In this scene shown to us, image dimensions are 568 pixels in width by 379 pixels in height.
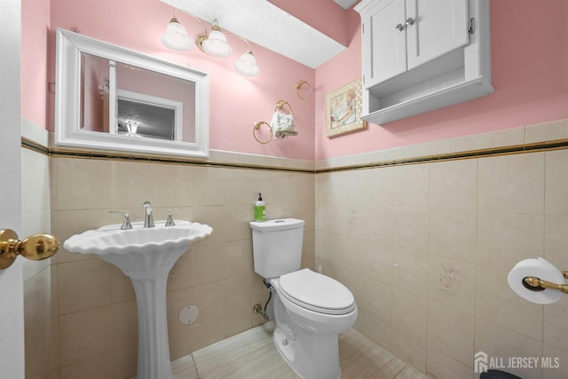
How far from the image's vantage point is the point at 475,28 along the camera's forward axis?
957mm

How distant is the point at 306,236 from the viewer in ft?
6.22

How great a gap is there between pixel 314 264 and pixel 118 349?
137 cm

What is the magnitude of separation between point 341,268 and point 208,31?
1.88m

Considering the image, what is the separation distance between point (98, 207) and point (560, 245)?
2.02 metres

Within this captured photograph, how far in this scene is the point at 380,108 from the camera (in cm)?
148

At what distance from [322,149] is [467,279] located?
1260 millimetres

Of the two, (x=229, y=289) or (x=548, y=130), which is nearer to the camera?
(x=548, y=130)

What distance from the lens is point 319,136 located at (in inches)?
76.8

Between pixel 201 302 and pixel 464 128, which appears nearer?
pixel 464 128

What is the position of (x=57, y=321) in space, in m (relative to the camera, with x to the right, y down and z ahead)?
(-1.06, 0.62, 1.06)

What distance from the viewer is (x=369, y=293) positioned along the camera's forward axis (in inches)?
60.2

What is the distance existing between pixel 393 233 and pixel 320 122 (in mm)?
1066

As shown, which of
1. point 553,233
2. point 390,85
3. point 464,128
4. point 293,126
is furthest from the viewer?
point 293,126

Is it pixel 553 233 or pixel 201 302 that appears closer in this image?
pixel 553 233

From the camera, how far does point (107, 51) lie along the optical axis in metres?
1.17

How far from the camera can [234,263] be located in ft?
5.06

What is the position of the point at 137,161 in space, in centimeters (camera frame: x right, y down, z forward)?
(-80, -15, 123)

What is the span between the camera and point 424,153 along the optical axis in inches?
49.9

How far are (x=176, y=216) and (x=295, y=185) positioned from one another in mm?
902

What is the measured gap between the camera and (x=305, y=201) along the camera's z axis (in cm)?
189

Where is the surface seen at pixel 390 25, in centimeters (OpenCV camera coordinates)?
(58, -89, 124)

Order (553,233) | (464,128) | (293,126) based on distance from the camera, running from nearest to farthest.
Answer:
1. (553,233)
2. (464,128)
3. (293,126)
